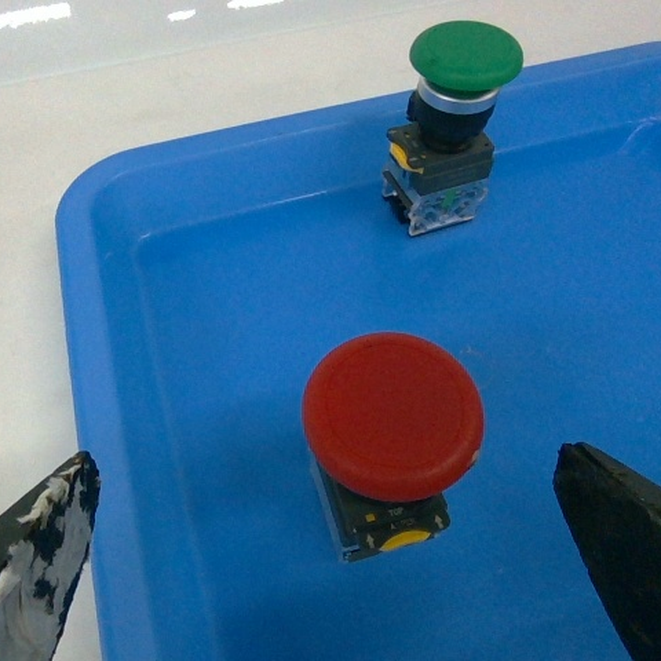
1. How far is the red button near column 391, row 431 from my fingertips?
approx 0.8 inches
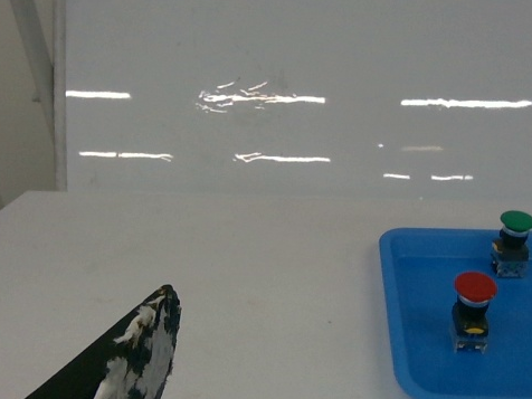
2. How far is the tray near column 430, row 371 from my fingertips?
approx 13.9 inches
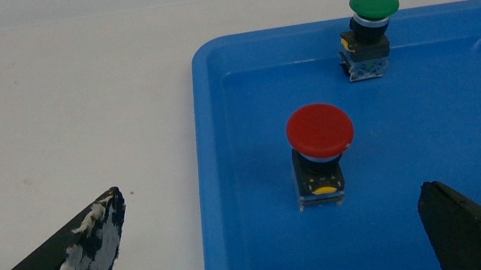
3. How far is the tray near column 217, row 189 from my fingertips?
approx 5.5 inches
